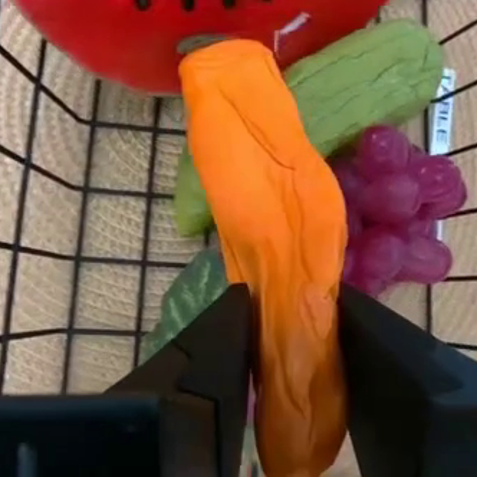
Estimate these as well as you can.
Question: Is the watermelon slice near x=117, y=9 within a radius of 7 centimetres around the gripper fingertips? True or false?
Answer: false

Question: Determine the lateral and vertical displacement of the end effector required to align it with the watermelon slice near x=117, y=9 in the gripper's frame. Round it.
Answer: left 5 centimetres / up 7 centimetres

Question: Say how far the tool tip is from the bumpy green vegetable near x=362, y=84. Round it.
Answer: 10 centimetres

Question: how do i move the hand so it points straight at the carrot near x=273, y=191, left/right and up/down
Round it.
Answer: left 0 centimetres / up 3 centimetres

